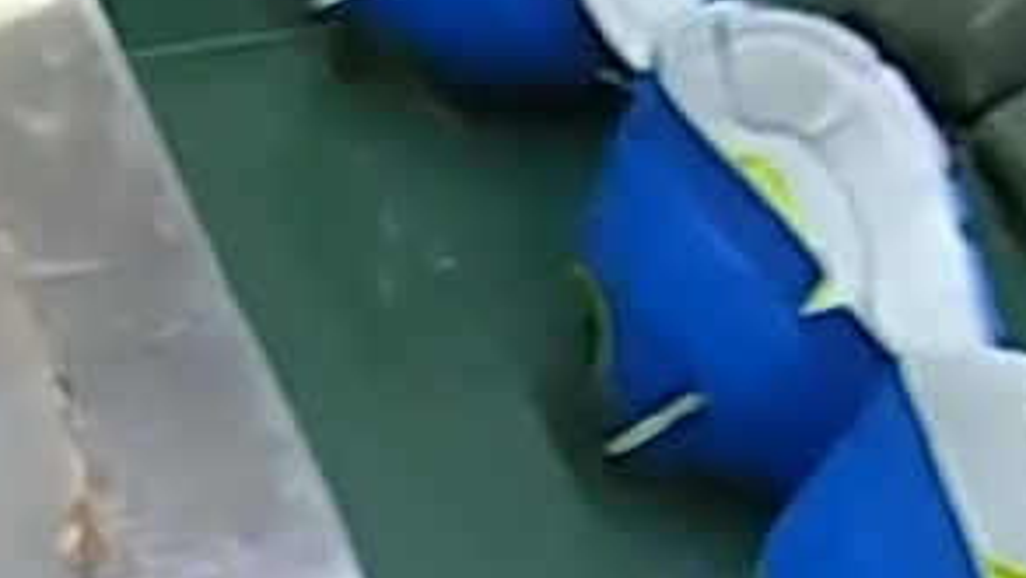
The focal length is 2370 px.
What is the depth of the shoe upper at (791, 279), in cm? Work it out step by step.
Endpoints: (781, 6), (781, 501)
Real span ≈ 15.1 cm
Span in pixels = 501 - 6 = 495 px
Depth = focal length × real span / span in pixels = 2370 × 15.1 / 495 = 72.3 cm
